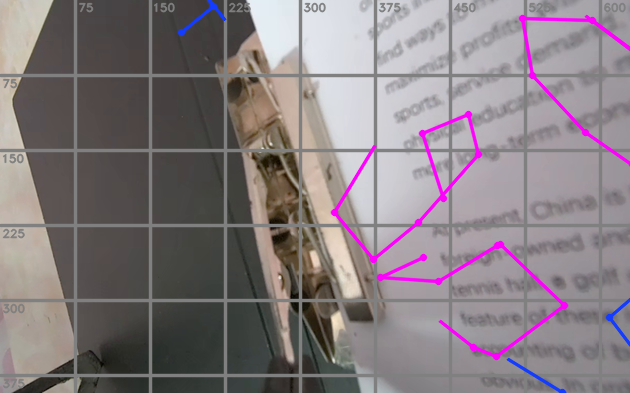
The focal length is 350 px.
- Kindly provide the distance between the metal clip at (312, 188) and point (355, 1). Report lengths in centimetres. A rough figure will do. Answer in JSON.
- {"value_cm": 5}
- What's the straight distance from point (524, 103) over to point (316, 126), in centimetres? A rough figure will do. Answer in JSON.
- {"value_cm": 5}
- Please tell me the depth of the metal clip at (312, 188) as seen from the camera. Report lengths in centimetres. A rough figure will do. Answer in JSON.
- {"value_cm": 10}
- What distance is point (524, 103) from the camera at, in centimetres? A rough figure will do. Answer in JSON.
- {"value_cm": 7}
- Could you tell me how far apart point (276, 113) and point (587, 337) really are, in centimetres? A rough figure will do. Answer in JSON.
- {"value_cm": 8}
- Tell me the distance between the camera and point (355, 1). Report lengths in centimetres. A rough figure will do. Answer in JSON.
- {"value_cm": 8}
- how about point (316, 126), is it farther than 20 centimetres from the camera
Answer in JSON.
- {"value": false}
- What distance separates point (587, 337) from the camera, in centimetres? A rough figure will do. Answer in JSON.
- {"value_cm": 7}
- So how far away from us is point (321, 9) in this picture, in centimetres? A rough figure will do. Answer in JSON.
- {"value_cm": 9}
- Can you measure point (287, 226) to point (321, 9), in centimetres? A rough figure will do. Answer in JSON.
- {"value_cm": 6}
